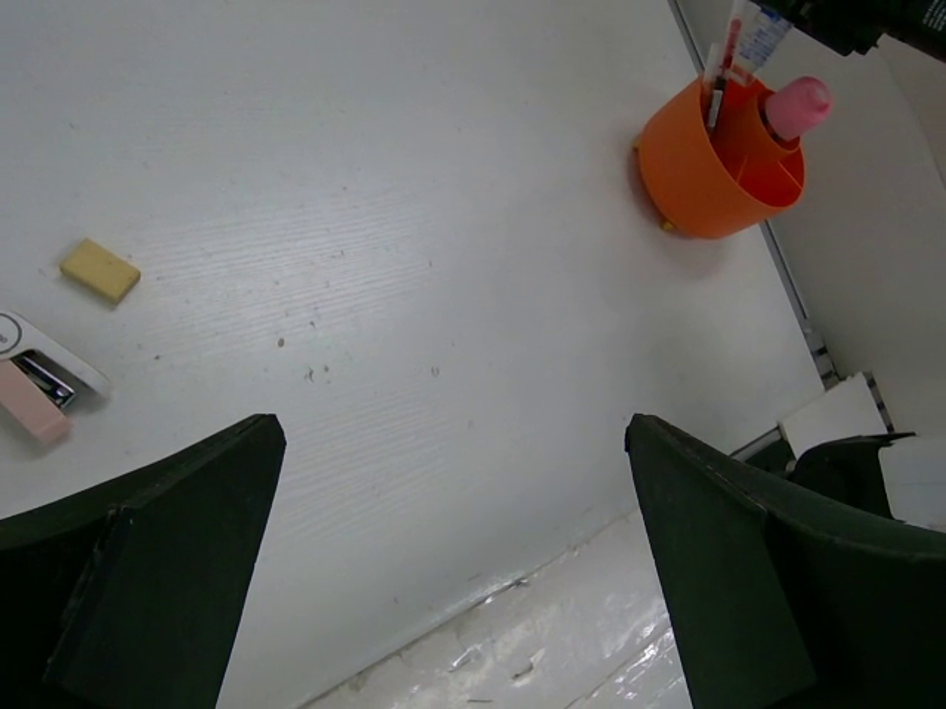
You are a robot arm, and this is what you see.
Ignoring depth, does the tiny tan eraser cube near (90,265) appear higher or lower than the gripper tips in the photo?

Higher.

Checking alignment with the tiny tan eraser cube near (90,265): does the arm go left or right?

Left.

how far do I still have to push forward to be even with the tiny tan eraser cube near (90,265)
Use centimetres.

Approximately 15.8 centimetres.

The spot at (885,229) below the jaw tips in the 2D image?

No.

